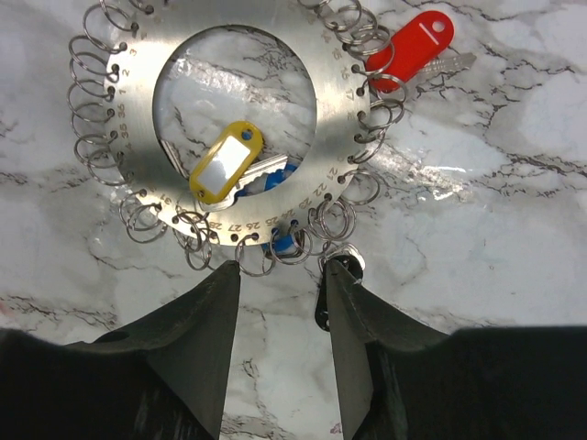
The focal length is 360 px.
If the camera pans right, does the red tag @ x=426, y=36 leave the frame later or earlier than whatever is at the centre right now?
Later.

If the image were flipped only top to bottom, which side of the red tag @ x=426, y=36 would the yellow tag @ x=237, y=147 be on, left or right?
Left.

